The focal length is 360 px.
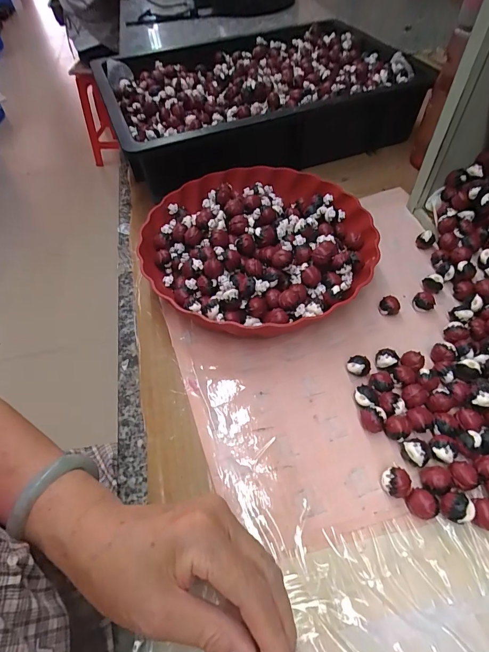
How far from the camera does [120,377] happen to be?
1.121ft

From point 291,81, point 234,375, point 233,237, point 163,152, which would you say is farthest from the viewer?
point 291,81

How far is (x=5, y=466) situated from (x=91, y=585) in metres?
0.107

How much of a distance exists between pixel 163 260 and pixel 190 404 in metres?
0.160

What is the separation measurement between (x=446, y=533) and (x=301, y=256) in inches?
10.23

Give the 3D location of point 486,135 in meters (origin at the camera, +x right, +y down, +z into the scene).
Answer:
(0.268, -0.211, 0.395)

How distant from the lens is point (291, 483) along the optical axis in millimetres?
274

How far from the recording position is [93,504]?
0.746ft

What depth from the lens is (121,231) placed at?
48.2 centimetres

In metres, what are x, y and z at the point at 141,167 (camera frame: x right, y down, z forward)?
(-0.134, -0.206, 0.464)

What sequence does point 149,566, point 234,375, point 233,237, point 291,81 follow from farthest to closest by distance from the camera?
point 291,81 > point 233,237 > point 234,375 > point 149,566

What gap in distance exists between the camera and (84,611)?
25.9cm

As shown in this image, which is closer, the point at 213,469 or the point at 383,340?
the point at 213,469

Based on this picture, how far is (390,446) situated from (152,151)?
401 millimetres

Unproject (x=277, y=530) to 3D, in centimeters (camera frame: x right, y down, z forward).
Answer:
(2.3, 14.6, 25.4)

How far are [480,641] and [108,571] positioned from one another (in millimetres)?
224

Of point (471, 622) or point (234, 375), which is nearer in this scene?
point (471, 622)

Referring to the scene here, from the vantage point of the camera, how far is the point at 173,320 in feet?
1.221

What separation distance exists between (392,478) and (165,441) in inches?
7.04

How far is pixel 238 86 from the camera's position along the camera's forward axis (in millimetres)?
580

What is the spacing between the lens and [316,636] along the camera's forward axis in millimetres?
219

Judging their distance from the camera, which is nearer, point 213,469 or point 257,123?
point 213,469

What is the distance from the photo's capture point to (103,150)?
221.3 cm
